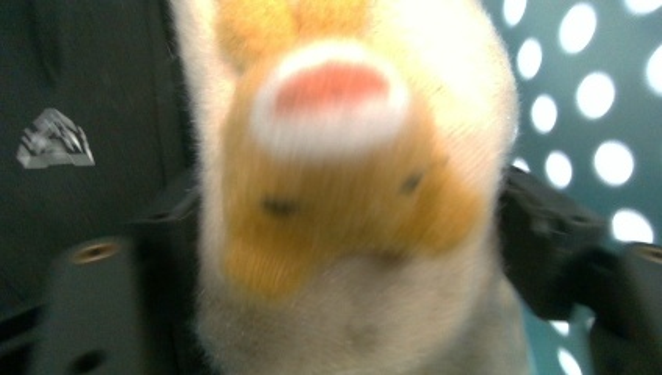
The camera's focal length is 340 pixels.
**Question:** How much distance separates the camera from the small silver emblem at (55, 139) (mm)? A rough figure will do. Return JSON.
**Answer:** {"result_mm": 84}

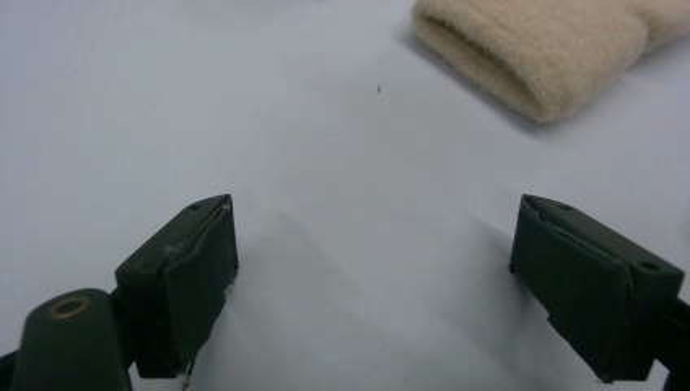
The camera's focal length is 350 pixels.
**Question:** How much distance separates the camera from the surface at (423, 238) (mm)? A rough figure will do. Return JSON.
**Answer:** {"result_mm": 105}

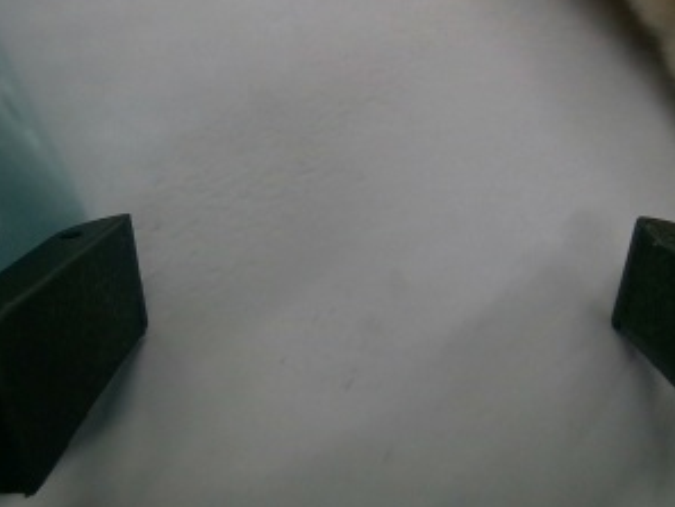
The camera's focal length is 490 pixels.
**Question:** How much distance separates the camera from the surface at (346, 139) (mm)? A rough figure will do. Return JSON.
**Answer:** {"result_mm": 114}

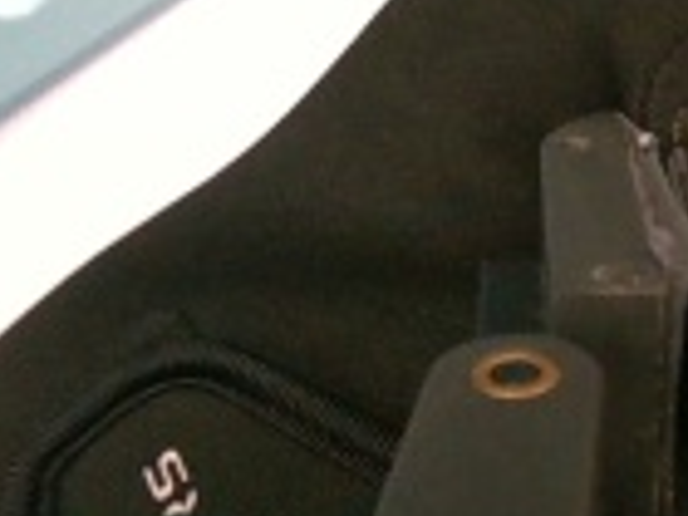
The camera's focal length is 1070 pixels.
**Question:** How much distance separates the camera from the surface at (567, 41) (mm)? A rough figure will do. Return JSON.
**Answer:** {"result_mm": 138}

